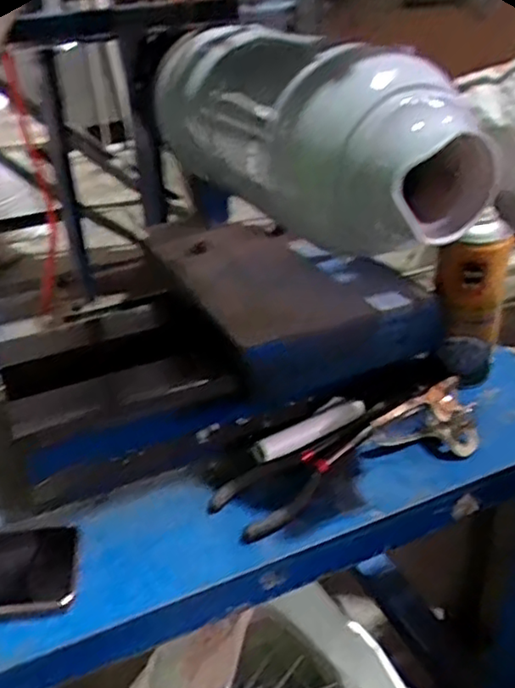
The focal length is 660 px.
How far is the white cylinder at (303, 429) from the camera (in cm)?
60.6
